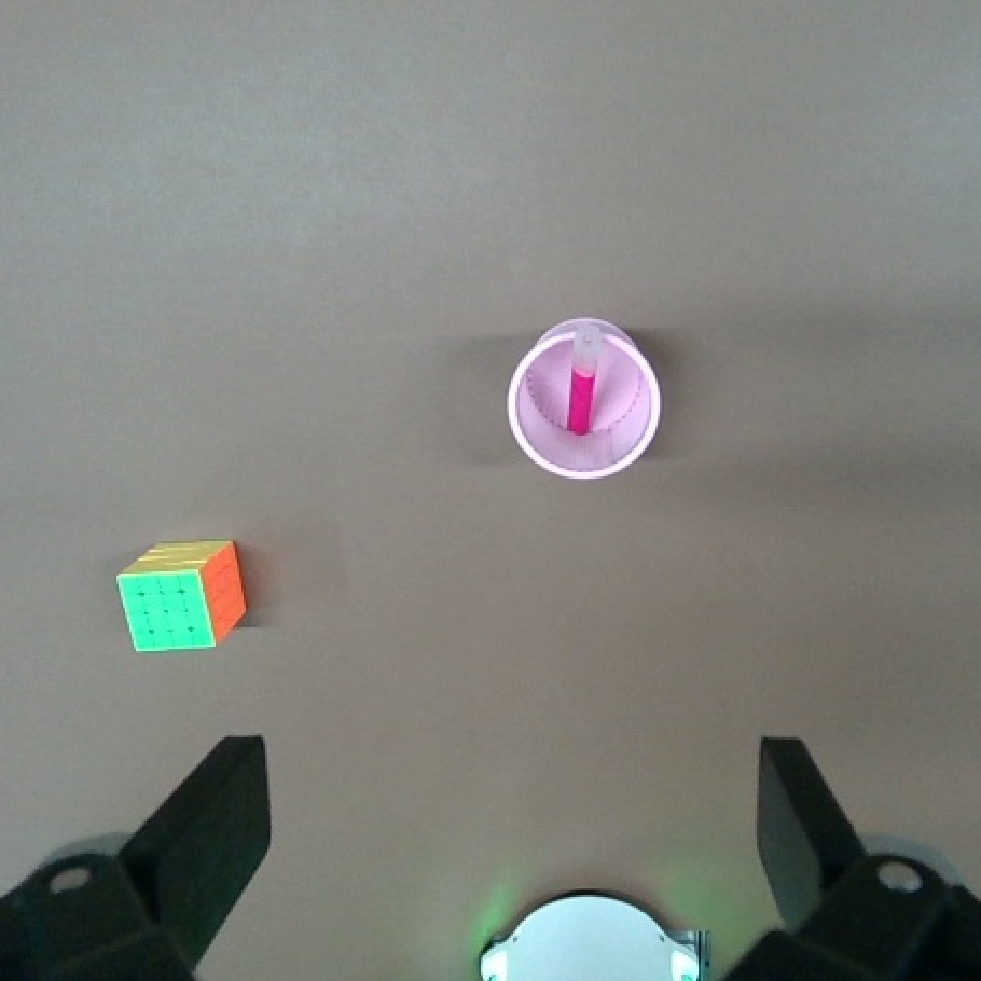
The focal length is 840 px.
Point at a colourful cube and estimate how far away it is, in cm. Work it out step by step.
Location: (184, 591)
Edge pixels: (178, 545), (186, 648)
Size in pixels = sqrt((186 - 178)^2 + (648 - 545)^2) = 103 px
Real size ≈ 7.6 cm
Distance from the camera = focal length * real size / size in pixels = 840 * 7.6 / 103 = 62.0 cm
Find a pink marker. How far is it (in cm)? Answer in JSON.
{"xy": [587, 339], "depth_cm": 48.0}
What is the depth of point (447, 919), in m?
0.73
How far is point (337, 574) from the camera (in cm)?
63.7
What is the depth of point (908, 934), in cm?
9.4
